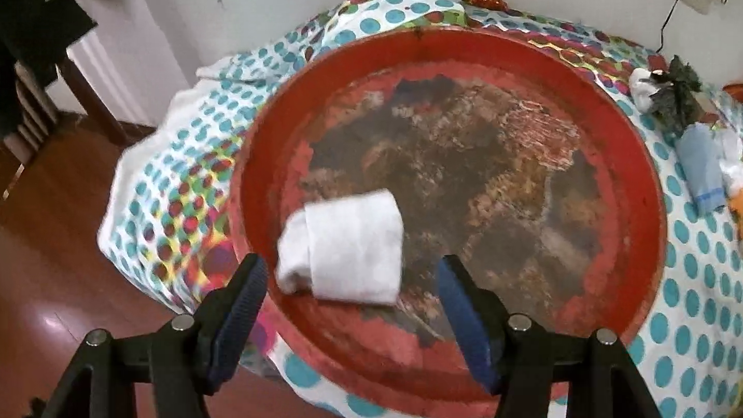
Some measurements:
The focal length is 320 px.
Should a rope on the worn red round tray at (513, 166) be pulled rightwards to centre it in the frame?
no
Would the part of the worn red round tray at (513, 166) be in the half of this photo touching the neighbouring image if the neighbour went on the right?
yes
